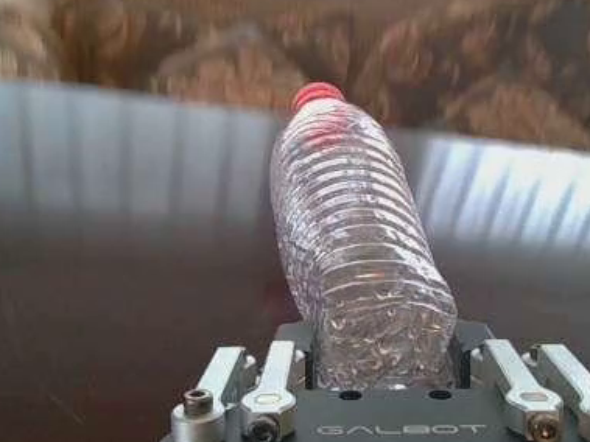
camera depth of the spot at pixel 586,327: 0.35 meters.
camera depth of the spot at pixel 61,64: 1.35 meters.
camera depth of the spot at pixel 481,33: 1.46 meters.
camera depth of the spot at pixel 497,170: 0.51 meters.
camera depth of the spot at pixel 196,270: 0.30 meters.
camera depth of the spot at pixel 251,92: 1.31 meters.
